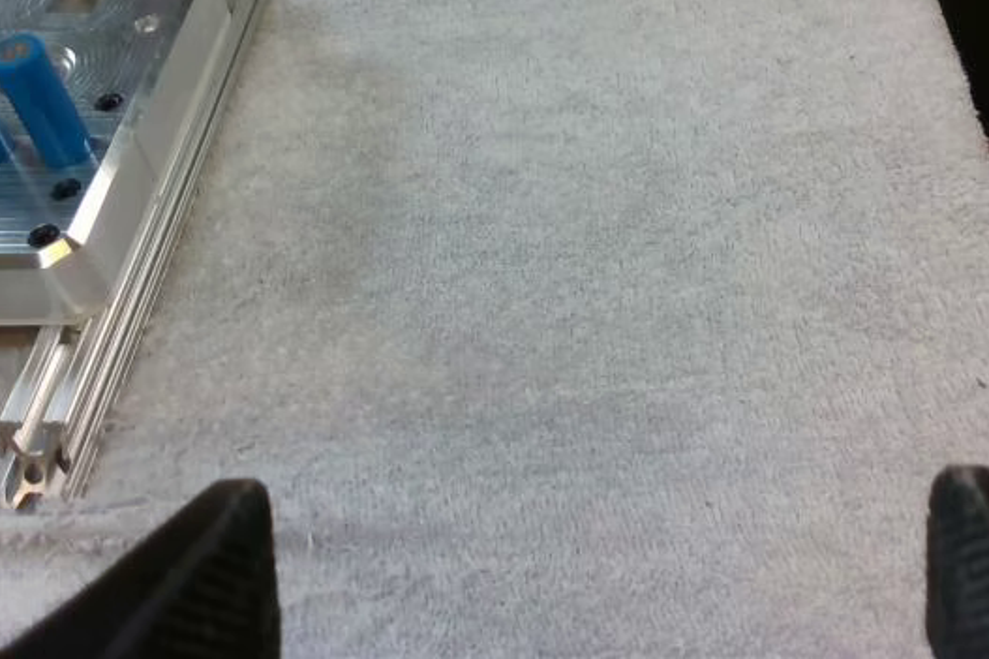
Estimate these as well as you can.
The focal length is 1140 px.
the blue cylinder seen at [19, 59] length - 4.9 centimetres
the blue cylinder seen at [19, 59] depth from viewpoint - 39.9 centimetres
